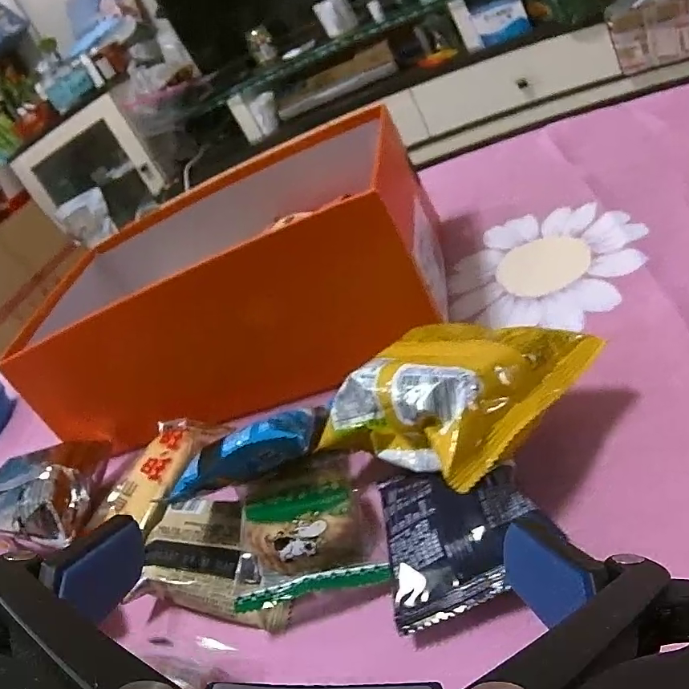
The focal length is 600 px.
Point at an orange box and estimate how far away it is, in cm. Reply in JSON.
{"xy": [211, 312], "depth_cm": 31.7}
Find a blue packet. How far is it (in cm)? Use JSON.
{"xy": [269, 442], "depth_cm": 25.4}
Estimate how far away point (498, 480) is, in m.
0.218
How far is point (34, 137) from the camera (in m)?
1.709
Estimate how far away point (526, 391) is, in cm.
21.3
